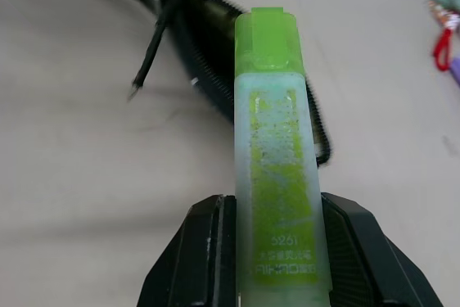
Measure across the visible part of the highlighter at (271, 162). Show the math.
Actual span ≈ 2.4 cm
Edges: (235, 163), (316, 161)
Span in pixels = √((316 − 235)² + (163 − 161)²) = 81 px
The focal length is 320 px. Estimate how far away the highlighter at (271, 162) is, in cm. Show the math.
Distance = focal length × actual span / span in pixels = 320 × 2.4 / 81 = 9.5 cm
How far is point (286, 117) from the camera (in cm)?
10.2
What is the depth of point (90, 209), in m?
0.19
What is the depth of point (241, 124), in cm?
10.2
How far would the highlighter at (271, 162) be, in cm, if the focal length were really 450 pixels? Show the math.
Distance = focal length × actual span / span in pixels = 450 × 2.4 / 81 = 13.3 cm
